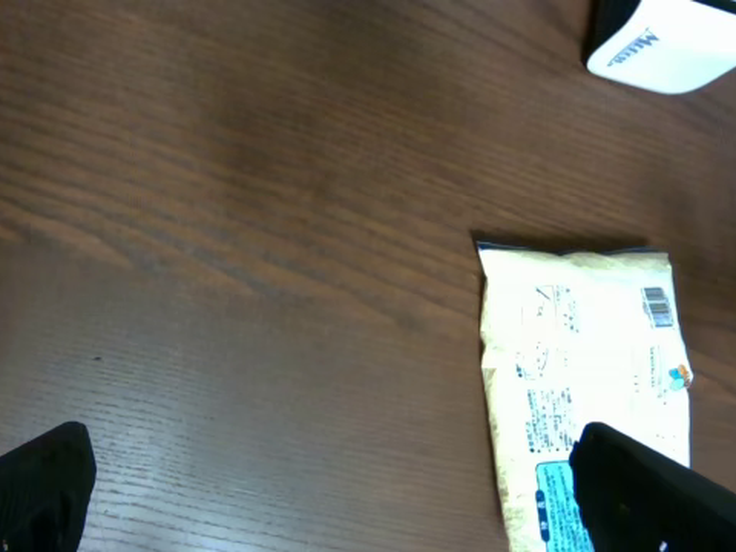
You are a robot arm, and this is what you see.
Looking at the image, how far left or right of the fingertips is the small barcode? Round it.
The lateral offset of the small barcode from the gripper fingertips is 0.20 meters right.
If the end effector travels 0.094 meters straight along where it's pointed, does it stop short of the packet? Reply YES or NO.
YES
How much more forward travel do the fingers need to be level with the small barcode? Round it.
The axial distance from the jaws to the small barcode is 0.19 meters.
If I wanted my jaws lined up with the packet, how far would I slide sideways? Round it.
Lining my fingers up with the packet takes a sideways move of 0.16 meters right.
